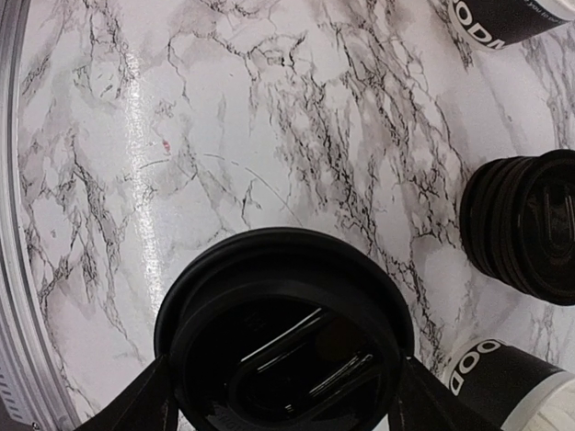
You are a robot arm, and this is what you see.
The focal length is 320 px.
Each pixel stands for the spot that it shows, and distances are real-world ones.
Estimate the distance that separates point [97, 124] and point [10, 140]. No need to be exact. Use a full sentence. A straight line from point [97, 124] to point [10, 140] would be 4 in long.
I need the actual distance from point [122, 402] to point [235, 250], not the on-screen one. No need to be exact. Use a full sentence. The straight-line distance between point [122, 402] and point [235, 250] is 2 in.
Roughly how far is point [440, 344] from point [28, 90] in the actual scene? No need to be exact. Use a full sentence. Point [440, 344] and point [28, 90] sit about 16 in from each other.
Could you estimate how far point [28, 90] is from the camera? No need to be exact. Use a full sentence. The scene depth at point [28, 90] is 8 in.
Give me the depth of point [470, 64]. No need to be exact. Use a full sentence. The scene depth at point [470, 64] is 8 in.
what depth is point [10, 140] at
No need to be exact. Use a full sentence. As far as I can tell, point [10, 140] is 8 in from the camera.
